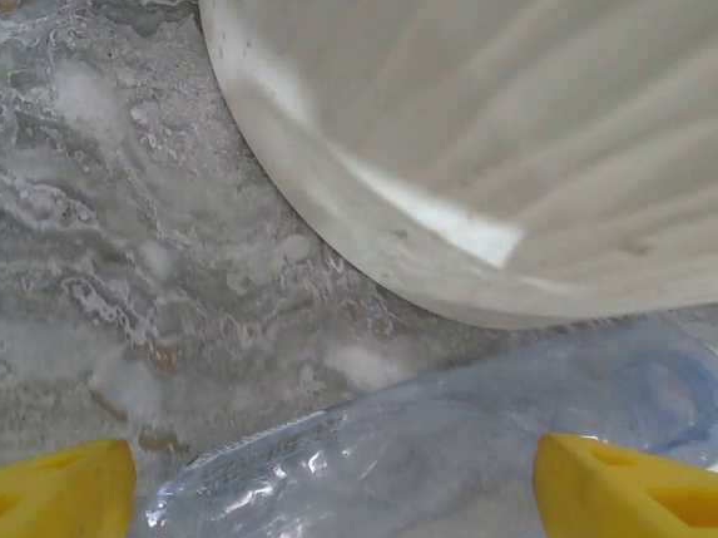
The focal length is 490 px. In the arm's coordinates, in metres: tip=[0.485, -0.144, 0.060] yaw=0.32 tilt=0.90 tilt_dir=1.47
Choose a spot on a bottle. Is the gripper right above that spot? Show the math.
Bottle: pixel (401, 483)
Going straight down, the gripper lands at: (262, 464)
Gap right in the picture ≈ 0.042 m
Gap up in the picture ≈ -0.006 m
Picture right, in the arm's axes = (cos(yaw), sin(yaw)) = (cos(0.32), sin(0.32)) = (0.949, 0.315)
Picture up, in the arm's axes = (-sin(yaw), cos(yaw)) = (-0.315, 0.949)
Move = gap right × picture right + gap up × picture up = 0.042 × (0.949, 0.315) + (-0.006) × (-0.315, 0.949) = (0.042, 0.008) m
New position = tip + move = (0.485, -0.144) + (0.042, 0.008) = (0.527, -0.136) m
Distance to move = √(0.042² + 0.008²) = 0.043 m
Lined up (within 0.02 m)? 0.043 ≥ 0.02, so no
